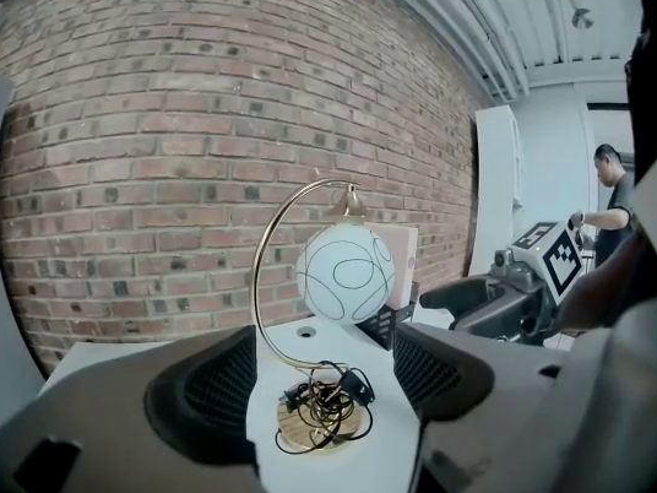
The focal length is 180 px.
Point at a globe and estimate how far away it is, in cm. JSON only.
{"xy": [345, 274], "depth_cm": 18.9}
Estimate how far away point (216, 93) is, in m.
0.365
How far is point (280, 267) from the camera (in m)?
0.530
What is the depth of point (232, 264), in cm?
46.4
